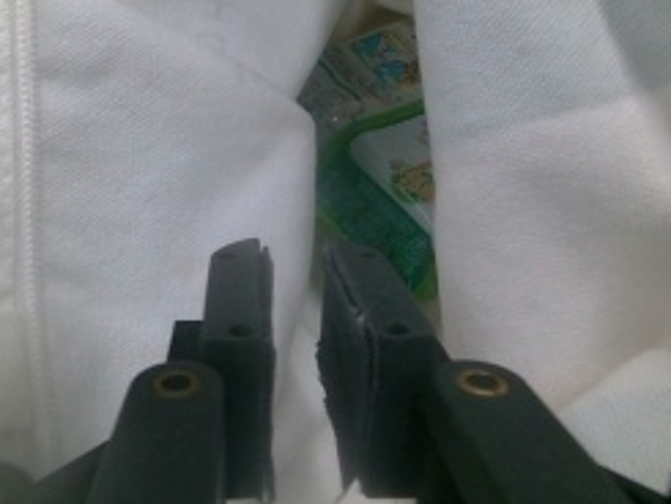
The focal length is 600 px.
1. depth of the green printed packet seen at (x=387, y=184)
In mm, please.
181 mm
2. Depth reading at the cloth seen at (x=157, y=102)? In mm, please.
124 mm
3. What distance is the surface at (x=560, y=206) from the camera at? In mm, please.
119 mm
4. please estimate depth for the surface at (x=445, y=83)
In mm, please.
123 mm
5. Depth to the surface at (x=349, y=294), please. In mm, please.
88 mm
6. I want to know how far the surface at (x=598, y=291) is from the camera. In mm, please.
121 mm
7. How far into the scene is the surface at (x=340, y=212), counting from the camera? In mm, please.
184 mm
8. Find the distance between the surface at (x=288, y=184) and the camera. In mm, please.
131 mm
